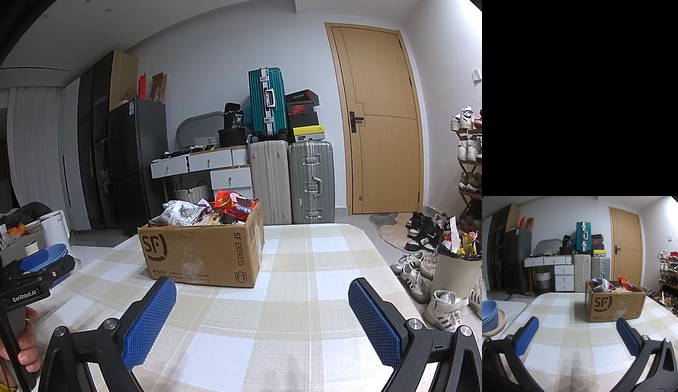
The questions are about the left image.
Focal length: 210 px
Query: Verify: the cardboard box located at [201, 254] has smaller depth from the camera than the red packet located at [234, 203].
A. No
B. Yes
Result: B
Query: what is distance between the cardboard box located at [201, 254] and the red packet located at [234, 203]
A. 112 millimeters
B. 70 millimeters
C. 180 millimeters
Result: A
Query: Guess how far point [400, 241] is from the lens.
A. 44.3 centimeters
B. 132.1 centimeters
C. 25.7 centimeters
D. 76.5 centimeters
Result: B
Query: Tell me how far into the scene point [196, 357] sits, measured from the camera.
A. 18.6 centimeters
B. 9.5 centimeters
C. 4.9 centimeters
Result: A
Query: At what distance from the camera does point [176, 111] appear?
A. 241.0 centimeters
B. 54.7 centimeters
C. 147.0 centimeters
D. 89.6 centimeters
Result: A
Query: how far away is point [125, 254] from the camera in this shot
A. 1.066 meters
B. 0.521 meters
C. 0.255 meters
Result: B
